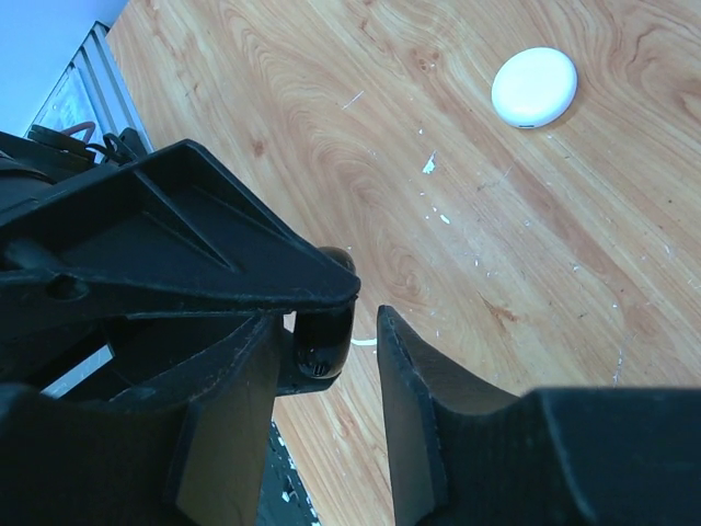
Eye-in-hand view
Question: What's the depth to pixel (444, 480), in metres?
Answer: Close to 0.060 metres.

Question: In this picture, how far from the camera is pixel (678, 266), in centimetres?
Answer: Maybe 22.8 centimetres.

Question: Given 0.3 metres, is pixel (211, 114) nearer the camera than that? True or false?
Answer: false

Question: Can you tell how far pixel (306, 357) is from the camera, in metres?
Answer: 0.146 metres or so.

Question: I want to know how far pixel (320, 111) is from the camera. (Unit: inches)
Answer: About 14.5 inches.

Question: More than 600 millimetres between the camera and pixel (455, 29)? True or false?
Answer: false

